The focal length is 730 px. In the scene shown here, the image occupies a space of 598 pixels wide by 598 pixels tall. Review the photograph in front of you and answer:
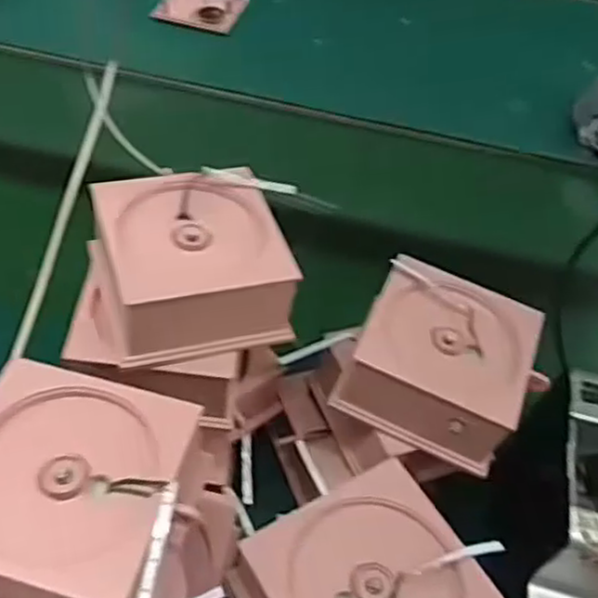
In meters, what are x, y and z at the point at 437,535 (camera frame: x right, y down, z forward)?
(0.073, 0.125, 0.394)

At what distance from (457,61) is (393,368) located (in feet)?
1.863

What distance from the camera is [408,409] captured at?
470 mm

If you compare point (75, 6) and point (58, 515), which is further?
point (75, 6)

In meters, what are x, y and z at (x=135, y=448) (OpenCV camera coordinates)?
(-0.077, 0.070, 0.337)

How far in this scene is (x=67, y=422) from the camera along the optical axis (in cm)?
34.3

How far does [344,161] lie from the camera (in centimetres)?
99.8

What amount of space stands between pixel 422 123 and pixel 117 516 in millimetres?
748

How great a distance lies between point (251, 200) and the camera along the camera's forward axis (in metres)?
0.456

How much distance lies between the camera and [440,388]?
18.06 inches

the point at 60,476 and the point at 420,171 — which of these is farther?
the point at 420,171

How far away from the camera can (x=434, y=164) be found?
0.923 meters

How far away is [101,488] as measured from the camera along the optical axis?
13.01 inches

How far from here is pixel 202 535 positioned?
0.428 m

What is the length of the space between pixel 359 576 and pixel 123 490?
13.3 centimetres

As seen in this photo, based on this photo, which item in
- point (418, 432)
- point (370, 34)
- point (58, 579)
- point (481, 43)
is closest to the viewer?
point (58, 579)

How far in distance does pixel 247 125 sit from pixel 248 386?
628 millimetres

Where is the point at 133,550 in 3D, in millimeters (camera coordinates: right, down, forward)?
(-72, 108, 310)

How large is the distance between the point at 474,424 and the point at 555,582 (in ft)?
0.392

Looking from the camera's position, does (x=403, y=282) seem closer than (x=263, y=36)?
Yes

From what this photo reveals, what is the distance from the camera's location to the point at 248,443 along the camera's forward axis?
1.756ft

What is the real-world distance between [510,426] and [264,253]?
0.579 ft

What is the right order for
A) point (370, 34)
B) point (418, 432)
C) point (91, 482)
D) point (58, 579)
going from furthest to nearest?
point (370, 34) > point (418, 432) > point (91, 482) > point (58, 579)
